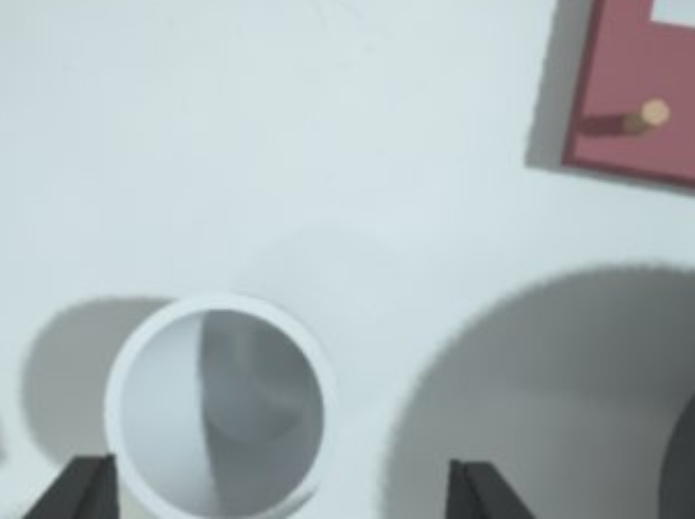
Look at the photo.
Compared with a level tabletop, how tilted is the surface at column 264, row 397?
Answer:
0°
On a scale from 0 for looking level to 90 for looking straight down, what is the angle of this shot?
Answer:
87°
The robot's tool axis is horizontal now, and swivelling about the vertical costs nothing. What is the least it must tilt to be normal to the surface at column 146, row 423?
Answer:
6°
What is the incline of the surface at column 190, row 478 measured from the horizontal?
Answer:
83°
